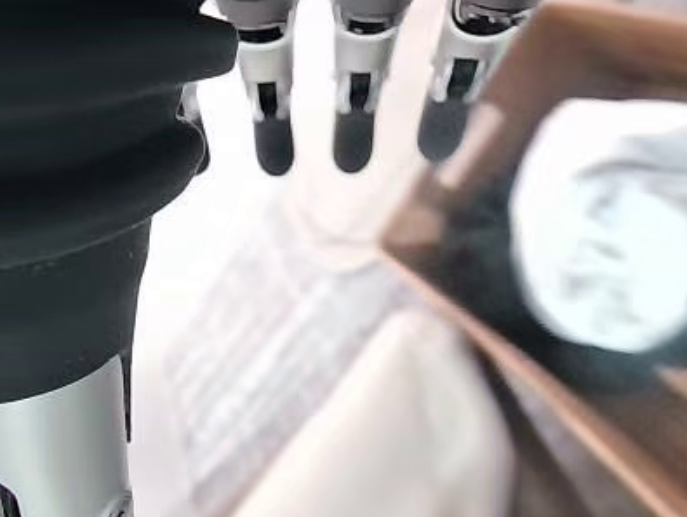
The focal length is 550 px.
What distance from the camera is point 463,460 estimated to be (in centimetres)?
42.0

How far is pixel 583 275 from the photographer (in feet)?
1.297

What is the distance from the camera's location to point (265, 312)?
42.97 inches

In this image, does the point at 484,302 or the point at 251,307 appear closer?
the point at 484,302

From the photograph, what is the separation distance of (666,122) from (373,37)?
33.4cm

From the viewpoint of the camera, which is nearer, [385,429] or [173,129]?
[173,129]

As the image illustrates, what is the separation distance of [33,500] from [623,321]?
1.302 ft

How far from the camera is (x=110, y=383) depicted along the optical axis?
0.066 m

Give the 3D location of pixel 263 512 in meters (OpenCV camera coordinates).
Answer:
(-0.065, 0.210, 0.430)

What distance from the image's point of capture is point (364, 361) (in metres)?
0.537

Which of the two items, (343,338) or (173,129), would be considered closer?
(173,129)

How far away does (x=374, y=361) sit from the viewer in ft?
1.707

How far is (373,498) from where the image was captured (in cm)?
39.9

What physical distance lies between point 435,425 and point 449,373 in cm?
5.2

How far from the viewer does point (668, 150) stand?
0.389 metres

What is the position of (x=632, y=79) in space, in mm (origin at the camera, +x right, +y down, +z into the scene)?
(262, -163, 556)

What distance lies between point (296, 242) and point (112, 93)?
102.6 cm

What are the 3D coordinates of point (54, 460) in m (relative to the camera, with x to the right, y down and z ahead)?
(-0.036, 0.025, 0.062)

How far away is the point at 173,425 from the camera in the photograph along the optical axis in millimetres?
1262

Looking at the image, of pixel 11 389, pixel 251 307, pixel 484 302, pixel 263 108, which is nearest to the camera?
pixel 11 389

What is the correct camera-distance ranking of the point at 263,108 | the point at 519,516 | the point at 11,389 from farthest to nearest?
the point at 519,516 → the point at 263,108 → the point at 11,389

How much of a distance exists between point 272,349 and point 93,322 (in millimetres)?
1006

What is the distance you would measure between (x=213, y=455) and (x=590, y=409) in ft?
2.837
